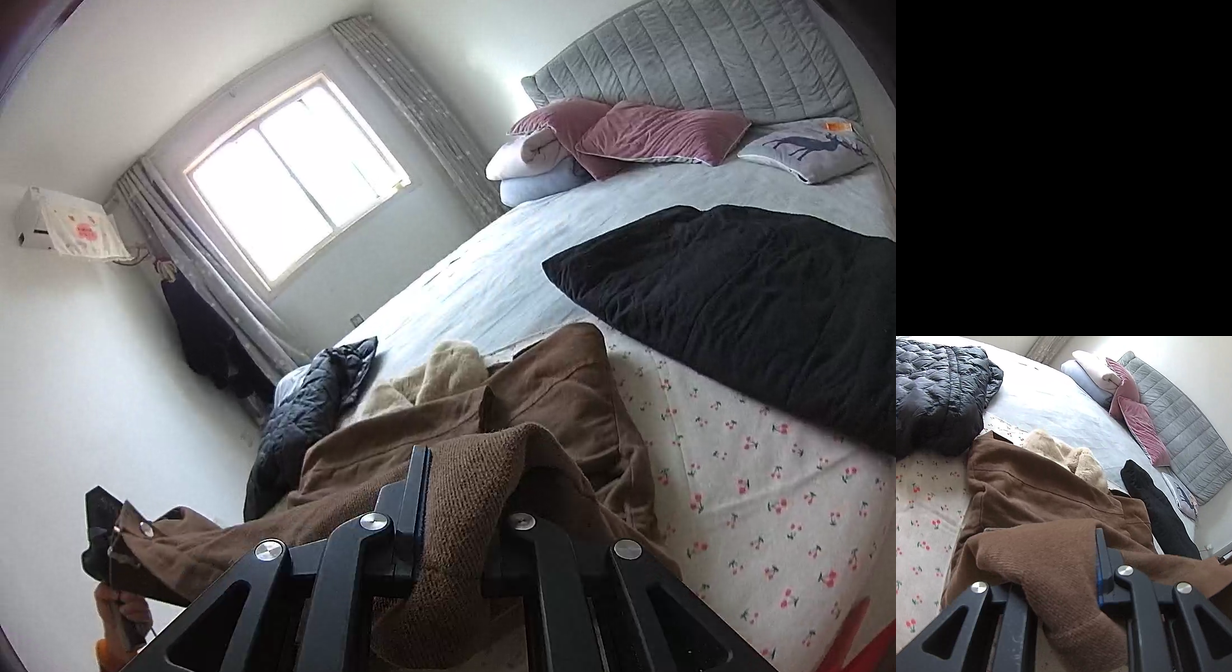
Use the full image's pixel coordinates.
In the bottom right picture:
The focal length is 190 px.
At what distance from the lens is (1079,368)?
1.565 m

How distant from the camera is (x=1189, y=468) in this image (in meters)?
1.664

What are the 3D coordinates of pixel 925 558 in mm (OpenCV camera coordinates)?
(-188, 77, 207)

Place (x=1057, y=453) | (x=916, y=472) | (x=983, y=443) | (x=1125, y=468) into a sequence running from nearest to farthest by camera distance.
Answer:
1. (x=916, y=472)
2. (x=983, y=443)
3. (x=1057, y=453)
4. (x=1125, y=468)

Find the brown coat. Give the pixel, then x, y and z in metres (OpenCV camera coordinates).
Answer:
[1038, 489], at (-0.053, -0.029, 0.390)

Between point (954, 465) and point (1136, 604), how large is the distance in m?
0.376

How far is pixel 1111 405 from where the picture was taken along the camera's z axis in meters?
1.537

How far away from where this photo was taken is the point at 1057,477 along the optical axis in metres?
0.433

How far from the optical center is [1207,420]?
4.818 feet

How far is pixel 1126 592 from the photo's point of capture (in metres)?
0.074

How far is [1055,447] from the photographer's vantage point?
0.499m

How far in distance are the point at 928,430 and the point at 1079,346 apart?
286.8 cm

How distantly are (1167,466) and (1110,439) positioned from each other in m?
0.957

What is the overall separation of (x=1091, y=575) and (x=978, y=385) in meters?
0.484

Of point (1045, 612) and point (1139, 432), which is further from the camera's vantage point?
point (1139, 432)

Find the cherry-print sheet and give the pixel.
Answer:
(899, 527)

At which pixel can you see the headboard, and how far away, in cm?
(1180, 426), 162.9 cm

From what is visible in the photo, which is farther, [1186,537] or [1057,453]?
[1186,537]

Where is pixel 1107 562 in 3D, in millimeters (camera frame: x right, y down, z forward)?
(21, 29, 90)

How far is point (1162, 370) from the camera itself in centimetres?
159.8

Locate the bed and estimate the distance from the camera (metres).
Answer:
[1063,413], 0.882 metres
